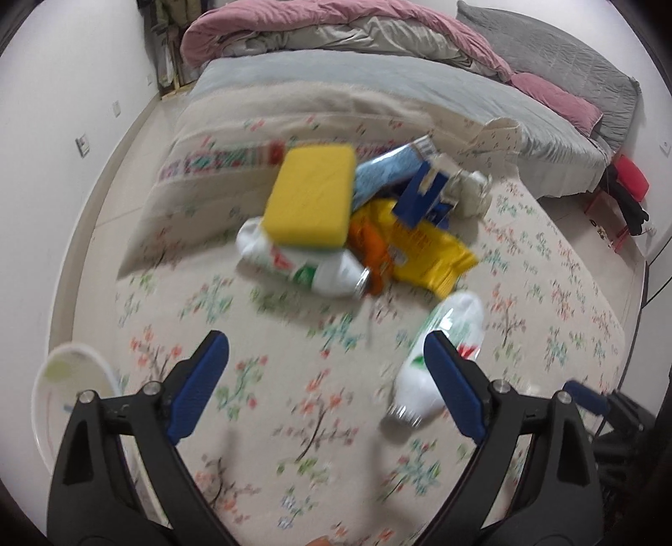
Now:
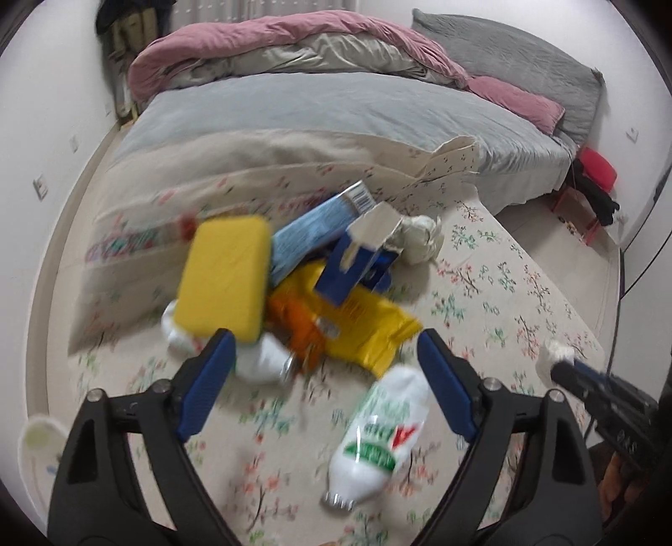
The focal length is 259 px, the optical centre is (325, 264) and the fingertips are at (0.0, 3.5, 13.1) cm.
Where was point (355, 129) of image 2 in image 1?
[418, 97]
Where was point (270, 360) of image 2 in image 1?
[349, 271]
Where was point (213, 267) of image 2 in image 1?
[307, 180]
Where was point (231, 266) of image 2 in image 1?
[323, 181]
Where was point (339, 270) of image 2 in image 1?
[417, 192]
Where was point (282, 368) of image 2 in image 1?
[359, 280]
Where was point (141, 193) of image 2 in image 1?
[231, 119]
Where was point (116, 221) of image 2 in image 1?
[204, 141]
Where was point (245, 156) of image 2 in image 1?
[329, 102]
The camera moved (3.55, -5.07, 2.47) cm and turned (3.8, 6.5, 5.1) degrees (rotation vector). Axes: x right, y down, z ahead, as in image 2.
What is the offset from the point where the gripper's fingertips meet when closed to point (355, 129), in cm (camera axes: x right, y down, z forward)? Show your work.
Match in image 1: (418, 97)
Lens distortion: too large to triangulate
Depth: about 29.5 cm
Right of the camera: about 3.8 cm
Down from the camera: about -17.1 cm
From the fingertips = (right, down, depth) - fingertips = (3.8, -17.1, 29.5) - (0.0, 3.5, 13.1) = (3.8, -20.6, 16.4) cm
If I closed now, would that point be between the fingertips? no
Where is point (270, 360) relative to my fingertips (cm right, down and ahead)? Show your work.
Match in image 1: (349, 271)
Lens distortion: too large to triangulate
Depth: about 17.2 cm
Right of the camera: about -3.9 cm
Down from the camera: about 6.8 cm
From the fingertips = (right, down, depth) - fingertips = (-3.9, 6.8, 17.2) - (0.0, 3.5, 13.1) = (-3.9, 3.3, 4.1) cm
If I closed now, would that point be between the fingertips? no
